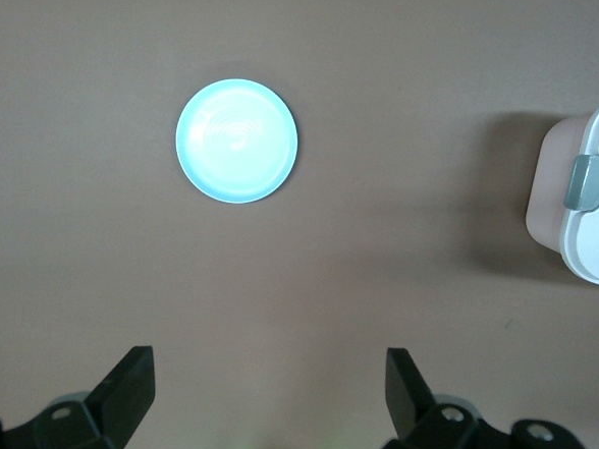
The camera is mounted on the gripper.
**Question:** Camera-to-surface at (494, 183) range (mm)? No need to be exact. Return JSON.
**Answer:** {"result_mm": 617}

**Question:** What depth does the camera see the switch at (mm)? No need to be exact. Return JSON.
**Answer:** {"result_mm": null}

